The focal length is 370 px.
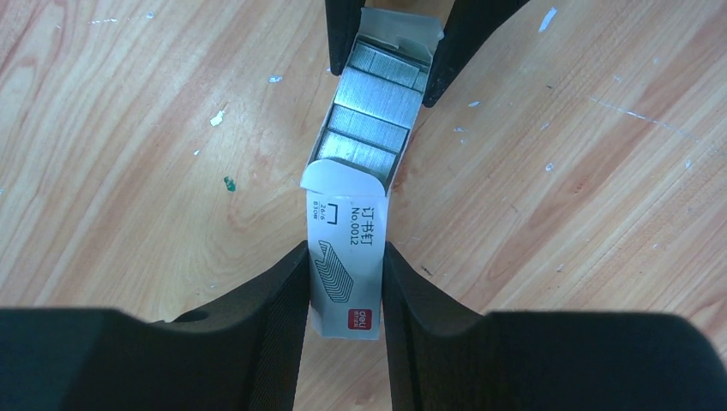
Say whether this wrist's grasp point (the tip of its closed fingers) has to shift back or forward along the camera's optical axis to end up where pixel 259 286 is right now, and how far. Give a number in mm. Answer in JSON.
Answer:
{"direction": "back", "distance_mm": 52}

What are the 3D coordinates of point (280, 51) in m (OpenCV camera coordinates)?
(-0.029, -0.055, 0.132)

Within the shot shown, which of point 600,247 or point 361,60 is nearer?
point 361,60

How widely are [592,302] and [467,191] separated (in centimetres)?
8.0

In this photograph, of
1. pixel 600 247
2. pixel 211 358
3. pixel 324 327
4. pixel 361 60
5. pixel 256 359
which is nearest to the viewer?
pixel 211 358

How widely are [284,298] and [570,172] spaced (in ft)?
0.40

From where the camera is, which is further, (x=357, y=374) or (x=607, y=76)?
(x=357, y=374)

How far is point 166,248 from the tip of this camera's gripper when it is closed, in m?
0.07

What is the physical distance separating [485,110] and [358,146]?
5.5 cm

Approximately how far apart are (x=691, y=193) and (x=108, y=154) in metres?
0.23

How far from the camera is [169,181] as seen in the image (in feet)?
0.47

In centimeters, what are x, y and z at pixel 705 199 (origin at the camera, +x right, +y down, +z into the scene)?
(14.3, -0.2, 15.1)

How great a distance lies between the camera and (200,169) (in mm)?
143

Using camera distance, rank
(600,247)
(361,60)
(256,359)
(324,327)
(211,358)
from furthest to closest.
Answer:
(600,247) → (324,327) → (361,60) → (256,359) → (211,358)

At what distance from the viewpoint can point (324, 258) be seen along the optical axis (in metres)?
0.13

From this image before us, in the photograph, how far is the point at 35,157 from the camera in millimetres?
140

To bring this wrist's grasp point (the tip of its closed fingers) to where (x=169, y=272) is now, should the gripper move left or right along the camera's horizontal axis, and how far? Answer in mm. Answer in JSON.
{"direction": "left", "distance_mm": 74}

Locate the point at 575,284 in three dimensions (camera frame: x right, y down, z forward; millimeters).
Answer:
(95, 36, 161)

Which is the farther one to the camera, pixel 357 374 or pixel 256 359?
pixel 357 374

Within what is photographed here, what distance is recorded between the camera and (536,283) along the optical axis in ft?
0.53

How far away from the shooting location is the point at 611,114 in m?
0.14

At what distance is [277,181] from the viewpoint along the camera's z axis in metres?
0.14

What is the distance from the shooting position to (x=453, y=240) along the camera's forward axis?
0.15 metres

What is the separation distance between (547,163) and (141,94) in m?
0.16

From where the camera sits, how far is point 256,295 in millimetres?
89

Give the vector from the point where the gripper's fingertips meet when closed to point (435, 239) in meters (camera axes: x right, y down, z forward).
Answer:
(0.037, -0.005, 0.004)

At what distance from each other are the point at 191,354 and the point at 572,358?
0.04 metres
